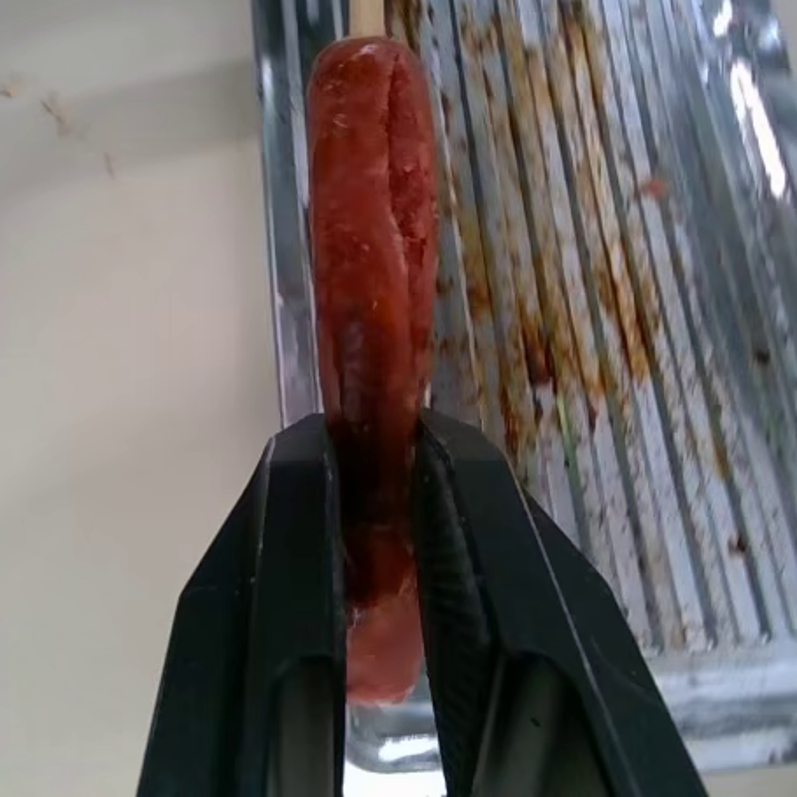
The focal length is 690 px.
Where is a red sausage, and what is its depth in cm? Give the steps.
Pixel: (373, 307)
Endpoints: (370, 37), (379, 699)
Apparent size = sqrt((379 - 370)^2 + (699 - 37)^2) = 662 px
Real size ≈ 9.3 cm
Depth = focal length * real size / apparent size = 690 * 9.3 / 662 = 9.7 cm
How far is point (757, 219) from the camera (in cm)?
17.8
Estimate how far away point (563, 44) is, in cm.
19.0
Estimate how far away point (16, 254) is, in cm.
16.4
